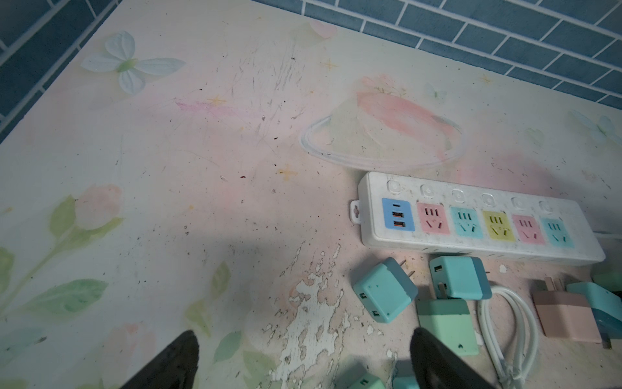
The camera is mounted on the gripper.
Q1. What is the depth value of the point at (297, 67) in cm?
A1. About 35.9 centimetres

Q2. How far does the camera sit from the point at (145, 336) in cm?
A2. About 18.5 centimetres

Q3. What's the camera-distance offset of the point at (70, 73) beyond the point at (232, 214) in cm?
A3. About 3.9 centimetres

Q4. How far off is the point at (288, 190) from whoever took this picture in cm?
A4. About 26.4 centimetres

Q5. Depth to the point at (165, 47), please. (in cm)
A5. About 32.6 centimetres

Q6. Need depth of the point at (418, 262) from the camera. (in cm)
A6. About 25.3 centimetres

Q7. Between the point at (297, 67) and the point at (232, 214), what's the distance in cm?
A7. About 26.5 centimetres

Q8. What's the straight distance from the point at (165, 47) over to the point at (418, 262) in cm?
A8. About 44.9 centimetres

